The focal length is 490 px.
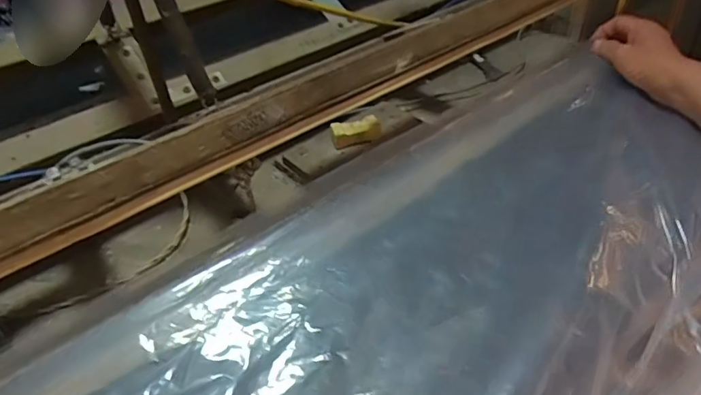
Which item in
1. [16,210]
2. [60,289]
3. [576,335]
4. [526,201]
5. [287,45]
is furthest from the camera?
[287,45]

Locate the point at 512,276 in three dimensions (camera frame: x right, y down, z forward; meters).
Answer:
(0.127, 0.062, 0.386)

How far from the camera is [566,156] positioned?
1.634 feet

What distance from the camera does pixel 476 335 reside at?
345 millimetres

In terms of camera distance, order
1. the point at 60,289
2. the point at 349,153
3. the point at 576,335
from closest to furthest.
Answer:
the point at 576,335
the point at 60,289
the point at 349,153

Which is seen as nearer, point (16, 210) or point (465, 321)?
point (16, 210)

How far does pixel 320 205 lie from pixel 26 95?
0.373m

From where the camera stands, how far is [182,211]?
1.514 ft

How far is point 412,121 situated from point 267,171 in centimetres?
16.6

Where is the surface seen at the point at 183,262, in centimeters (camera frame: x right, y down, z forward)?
(-13.3, 5.2, 39.1)

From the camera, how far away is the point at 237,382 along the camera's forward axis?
1.070 feet

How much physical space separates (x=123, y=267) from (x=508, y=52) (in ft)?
1.941

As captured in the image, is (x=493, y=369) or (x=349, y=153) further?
(x=349, y=153)

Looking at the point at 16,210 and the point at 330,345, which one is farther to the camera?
the point at 330,345

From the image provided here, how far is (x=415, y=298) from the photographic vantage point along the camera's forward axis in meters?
0.379

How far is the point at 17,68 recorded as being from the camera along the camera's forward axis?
0.537m

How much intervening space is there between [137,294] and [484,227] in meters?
0.288

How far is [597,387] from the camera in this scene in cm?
34.8

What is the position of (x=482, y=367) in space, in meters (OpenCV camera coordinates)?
(0.086, 0.111, 0.323)

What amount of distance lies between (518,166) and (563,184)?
0.045m

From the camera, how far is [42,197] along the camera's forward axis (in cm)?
30.1

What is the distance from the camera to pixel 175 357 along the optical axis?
336 mm

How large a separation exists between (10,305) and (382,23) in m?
0.484
